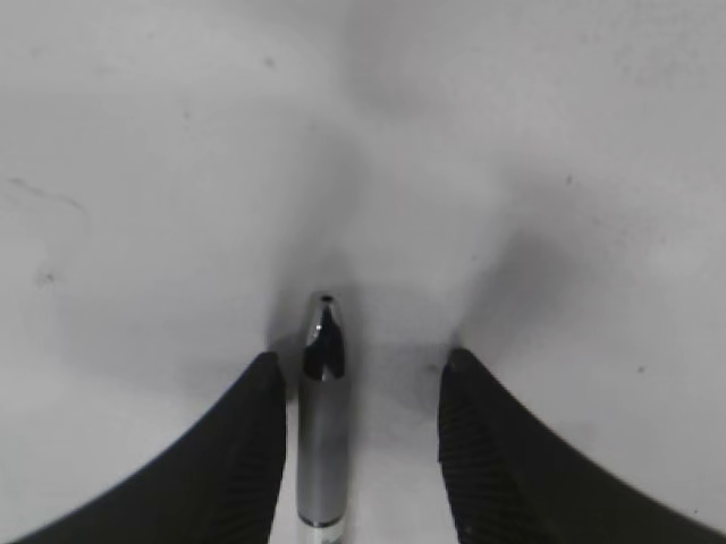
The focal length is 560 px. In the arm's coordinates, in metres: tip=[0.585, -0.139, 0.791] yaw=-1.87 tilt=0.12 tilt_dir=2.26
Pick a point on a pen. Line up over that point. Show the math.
Pen: pixel (323, 380)
Where the gripper would land: (360, 367)
Error right in the image ≈ -0.008 m
Error up in the image ≈ 0.004 m
Image right, in the arm's axes = (cos(yaw), sin(yaw)) = (cos(-1.87), sin(-1.87)) = (-0.295, -0.956)
Image up, in the arm's axes = (-sin(yaw), cos(yaw)) = (0.956, -0.295)
Move = error right × image right + error up × image up = -0.008 × (-0.295, -0.956) + 0.004 × (0.956, -0.295) = (0.006, 0.006) m
New position = tip + move = (0.585, -0.139) + (0.006, 0.006) = (0.591, -0.133) m
Distance to move = √(0.006² + 0.006²) = 0.008 m
Lined up before moving (within 0.02 m)? 0.008 < 0.02, so yes
